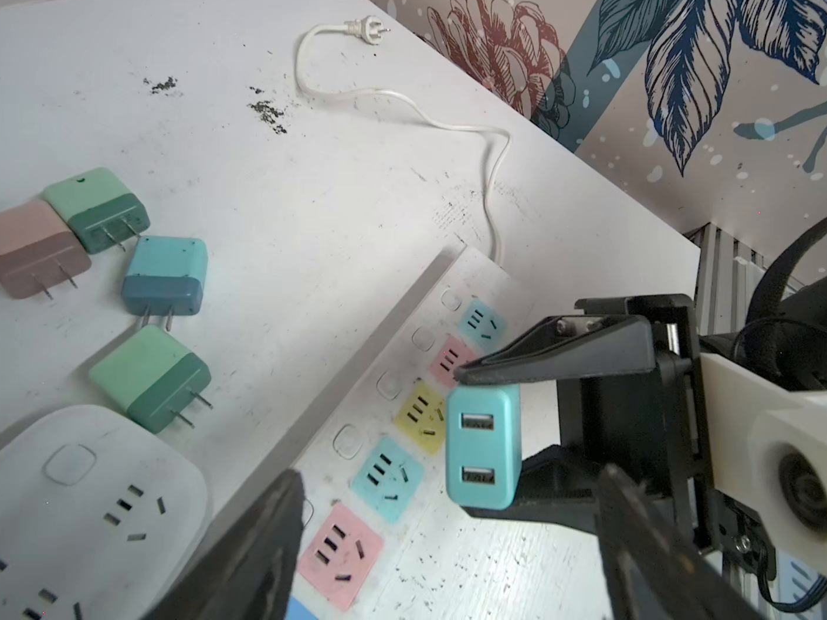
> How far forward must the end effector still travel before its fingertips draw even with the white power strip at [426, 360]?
About 163 mm
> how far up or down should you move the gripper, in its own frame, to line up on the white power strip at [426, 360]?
Down 100 mm
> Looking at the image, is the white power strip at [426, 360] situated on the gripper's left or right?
Left
